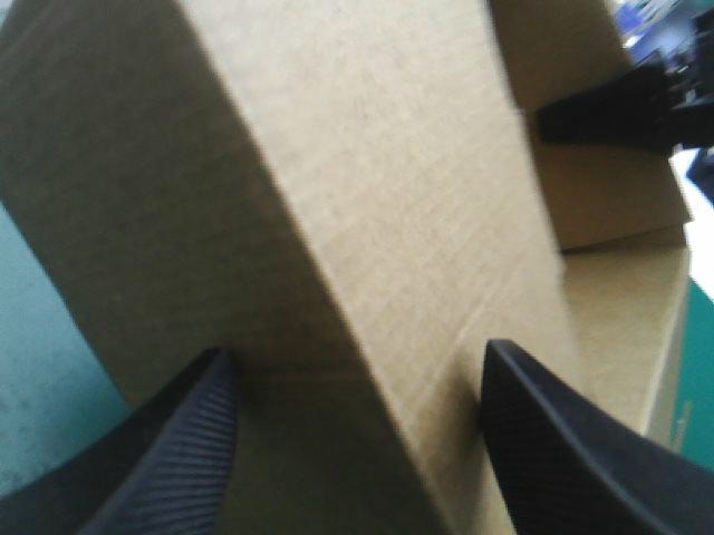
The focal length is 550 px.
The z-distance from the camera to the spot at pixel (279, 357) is 11.0 cm.
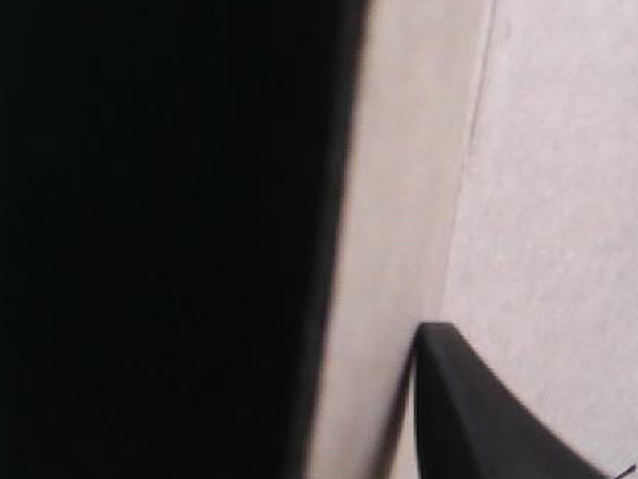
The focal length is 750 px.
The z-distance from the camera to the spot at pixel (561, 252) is 18.2 cm.
